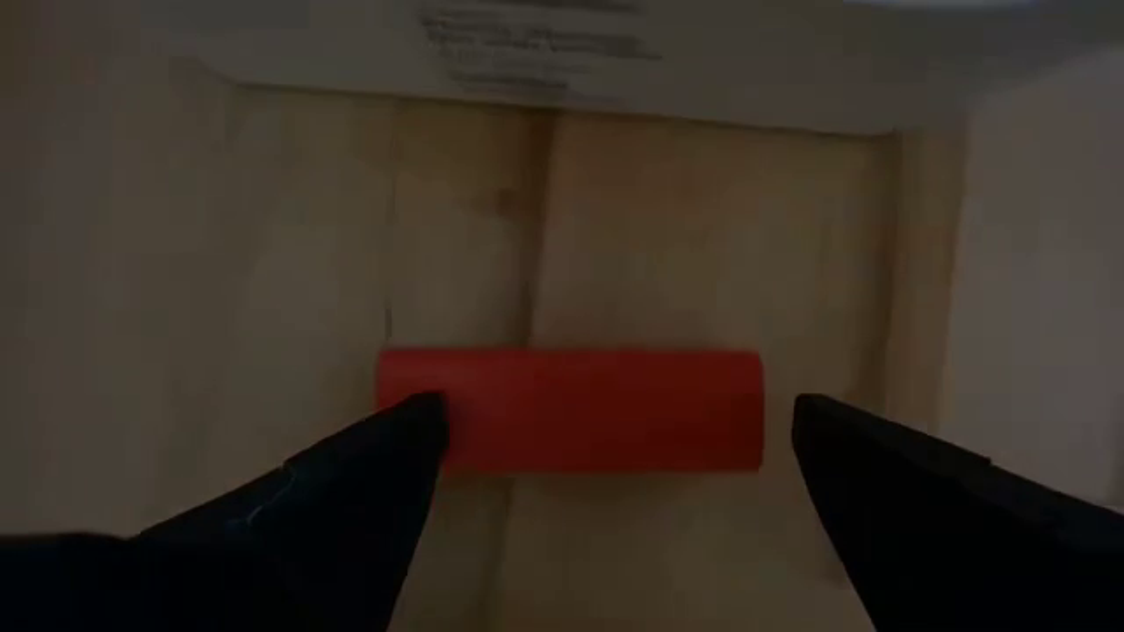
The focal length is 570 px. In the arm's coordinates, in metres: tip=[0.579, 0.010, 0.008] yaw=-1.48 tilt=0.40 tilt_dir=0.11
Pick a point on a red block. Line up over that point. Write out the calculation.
Red block: pixel (573, 411)
Where the gripper would land: (622, 415)
Offset right in the picture: about -0.009 m
Offset up in the picture: about 0.002 m
Picture right, in the arm's axes = (cos(yaw), sin(yaw)) = (cos(-1.48), sin(-1.48)) = (0.091, -0.996)
Picture up, in the arm's axes = (-sin(yaw), cos(yaw)) = (0.996, 0.091)
Move = offset right * picture right + offset up * picture up = -0.009 * (0.091, -0.996) + 0.002 * (0.996, 0.091) = (0.001, 0.009) m
Goal = tip + move = (0.579, 0.010) + (0.001, 0.009) = (0.580, 0.019) m
Length of the move = sqrt(0.001^2 + 0.009^2) = 0.009 m
Lined up to begin with (within 0.02 m)? 0.009 < 0.02, so yes
